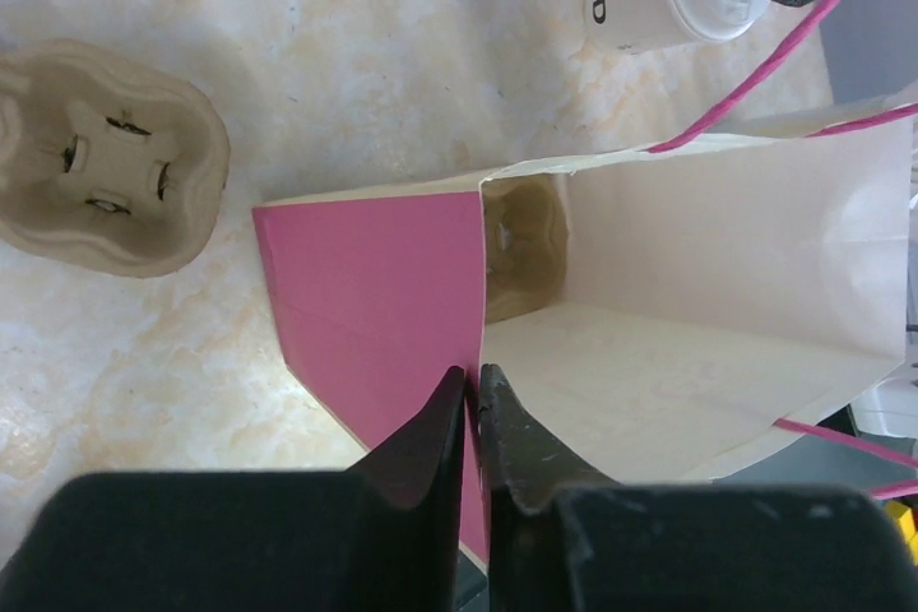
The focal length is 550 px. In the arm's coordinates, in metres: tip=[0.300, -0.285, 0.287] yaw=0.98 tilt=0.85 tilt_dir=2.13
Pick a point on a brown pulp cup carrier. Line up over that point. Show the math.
Brown pulp cup carrier: pixel (75, 140)
Spot straight below the gripper: (312, 292)
Gap right in the picture ≈ -0.129 m
Gap up in the picture ≈ 0.090 m
Picture right, in the arm's axes = (cos(yaw), sin(yaw)) = (cos(0.98), sin(0.98)) = (0.557, 0.830)
Picture up, in the arm's axes = (-sin(yaw), cos(yaw)) = (-0.830, 0.557)
Move = gap right × picture right + gap up × picture up = -0.129 × (0.557, 0.830) + 0.090 × (-0.830, 0.557) = (-0.147, -0.057) m
Target = tip + move = (0.300, -0.285) + (-0.147, -0.057) = (0.153, -0.342) m
Length of the move = √((-0.147)² + (-0.057)²) = 0.158 m
Lined up before moving (within 0.02 m)? 0.158 ≥ 0.02, so no
